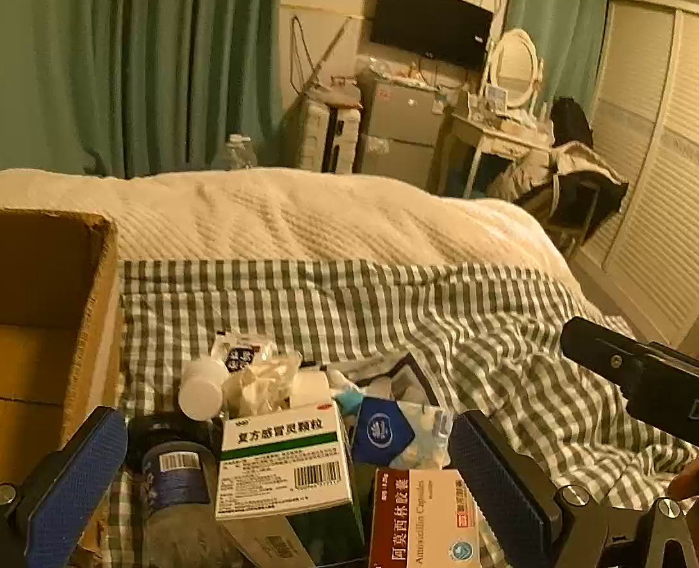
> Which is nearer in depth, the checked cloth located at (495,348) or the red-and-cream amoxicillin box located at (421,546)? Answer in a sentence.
Looking at the checked cloth located at (495,348) and the red-and-cream amoxicillin box located at (421,546), the camera sits closer to the red-and-cream amoxicillin box.
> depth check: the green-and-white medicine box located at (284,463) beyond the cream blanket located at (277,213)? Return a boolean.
false
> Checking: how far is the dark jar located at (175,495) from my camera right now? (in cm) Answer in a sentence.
From the lens, the dark jar located at (175,495) is about 21.2 centimetres away.
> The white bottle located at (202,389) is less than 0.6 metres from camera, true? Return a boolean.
true
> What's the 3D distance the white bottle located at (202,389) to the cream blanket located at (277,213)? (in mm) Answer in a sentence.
The 3D distance between the white bottle located at (202,389) and the cream blanket located at (277,213) comes to 307 millimetres.
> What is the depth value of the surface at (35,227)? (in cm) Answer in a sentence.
The distance from the camera to the surface at (35,227) is 26.9 centimetres.
